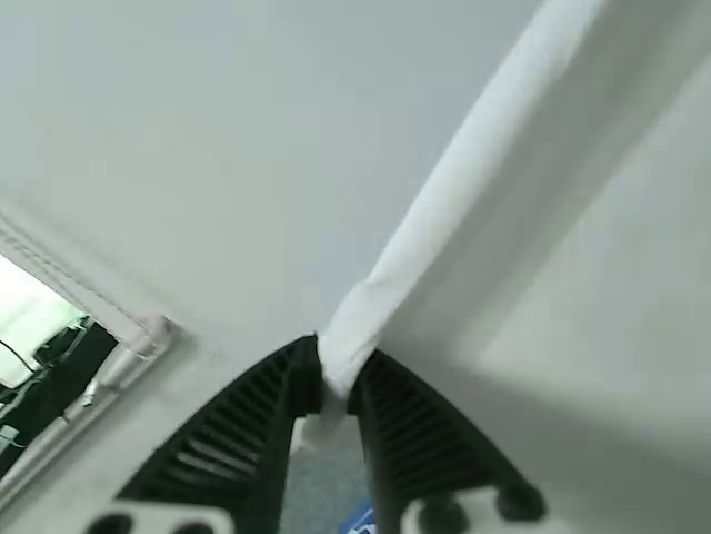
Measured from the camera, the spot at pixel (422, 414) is 101 millimetres away.
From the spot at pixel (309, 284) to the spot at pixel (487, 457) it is 484 millimetres.
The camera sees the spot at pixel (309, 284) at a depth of 566 millimetres.
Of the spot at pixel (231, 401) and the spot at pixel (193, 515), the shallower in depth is the spot at pixel (193, 515).
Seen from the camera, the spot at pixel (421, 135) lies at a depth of 480 millimetres.
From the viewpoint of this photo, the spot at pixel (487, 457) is 88 millimetres away.
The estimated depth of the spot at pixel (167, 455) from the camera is 88 millimetres.
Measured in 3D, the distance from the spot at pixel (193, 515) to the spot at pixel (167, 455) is 19 millimetres.
